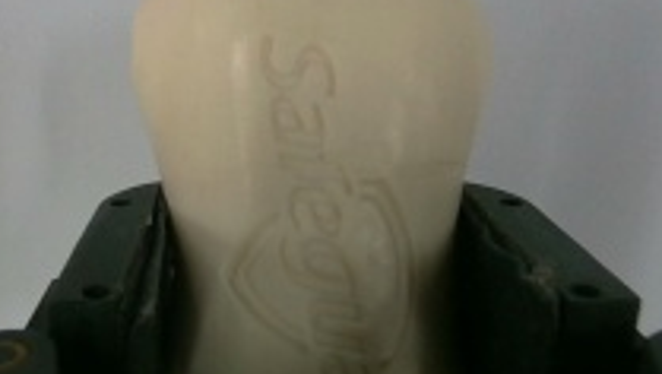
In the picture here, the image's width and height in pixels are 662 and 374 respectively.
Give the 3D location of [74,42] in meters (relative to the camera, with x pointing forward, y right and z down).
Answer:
(0.133, -0.052, -0.029)

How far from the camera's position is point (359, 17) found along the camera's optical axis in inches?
3.17

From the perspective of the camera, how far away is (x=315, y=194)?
0.08 m

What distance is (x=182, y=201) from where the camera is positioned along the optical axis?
8.6 centimetres

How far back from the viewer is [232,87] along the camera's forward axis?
80mm

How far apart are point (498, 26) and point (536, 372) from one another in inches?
3.27

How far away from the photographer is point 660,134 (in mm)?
150

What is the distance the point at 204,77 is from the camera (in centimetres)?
8.0

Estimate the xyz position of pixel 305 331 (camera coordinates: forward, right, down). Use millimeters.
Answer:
(83, -3, 17)

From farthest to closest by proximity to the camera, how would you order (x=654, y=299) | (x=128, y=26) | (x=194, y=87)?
(x=654, y=299) > (x=128, y=26) > (x=194, y=87)

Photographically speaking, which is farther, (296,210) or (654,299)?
(654,299)

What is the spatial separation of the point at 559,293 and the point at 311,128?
0.105ft

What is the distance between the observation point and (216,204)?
3.25 inches

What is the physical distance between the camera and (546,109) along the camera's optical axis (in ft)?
0.48

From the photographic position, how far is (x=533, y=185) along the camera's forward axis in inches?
5.94

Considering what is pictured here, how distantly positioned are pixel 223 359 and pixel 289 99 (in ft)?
0.11

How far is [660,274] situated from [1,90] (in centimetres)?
14.7

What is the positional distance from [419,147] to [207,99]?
0.085 ft

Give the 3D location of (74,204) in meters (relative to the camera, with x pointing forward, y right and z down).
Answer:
(0.143, -0.056, 0.004)

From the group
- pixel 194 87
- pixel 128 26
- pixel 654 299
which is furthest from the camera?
pixel 654 299

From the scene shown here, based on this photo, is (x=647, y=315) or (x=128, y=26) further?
(x=647, y=315)

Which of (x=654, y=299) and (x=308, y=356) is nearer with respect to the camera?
(x=308, y=356)

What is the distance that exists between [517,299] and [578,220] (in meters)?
0.08
